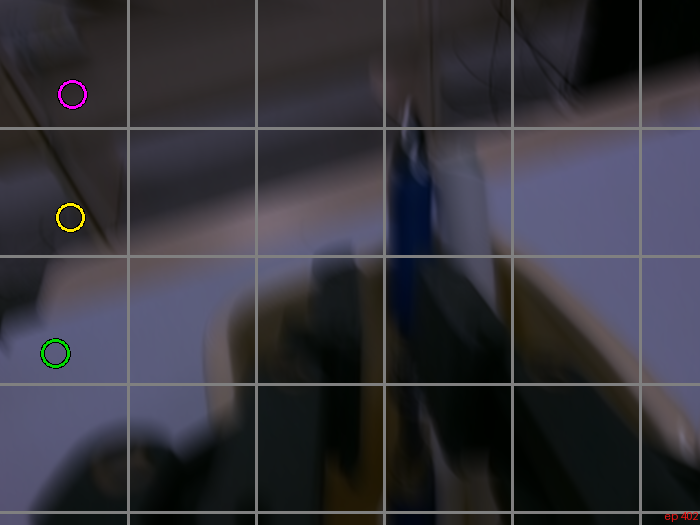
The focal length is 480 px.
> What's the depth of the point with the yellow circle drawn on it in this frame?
~179.0 centimeters
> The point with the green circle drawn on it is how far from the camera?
~27.8 centimeters
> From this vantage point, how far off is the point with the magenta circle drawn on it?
~132.4 centimeters
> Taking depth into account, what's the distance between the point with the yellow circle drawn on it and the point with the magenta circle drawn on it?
~62.2 centimeters
